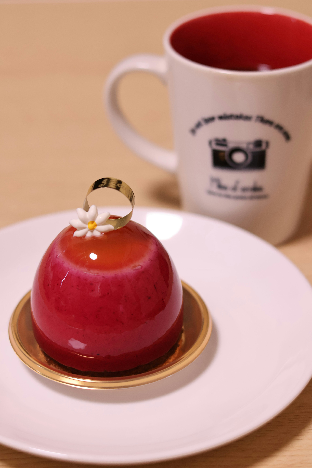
- Tell me whether the surface at [274, 108] is closer to the camera than the white sugar flower at [90, 222]. Format: JSON
- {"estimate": false}
- Tell me whether the mug handle at [120, 119] is closer to the camera than the gold cake board at [115, 379]. Format: JSON
- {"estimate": false}
- Tell me whether the dessert at [105, 296] is closer to the camera than the surface at [275, 99]. Format: JSON
- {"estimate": true}
- Tell me whether the surface at [32, 185] is closer to the camera than the surface at [81, 288]. Format: JSON
- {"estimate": false}
- depth of the gold foil decoration at [120, 189]
(Unit: cm) Format: JSON
- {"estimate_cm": 32.5}
- What distance separates the white sugar flower at [90, 222] from the gold foil decoration at [120, 189]? (Unit: cm) Format: JSON
- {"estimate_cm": 1.9}
- How far is it from the surface at [81, 288] over to the gold cake board at [115, 379]? (Unit: cm) Format: JSON
- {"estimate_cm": 3.8}
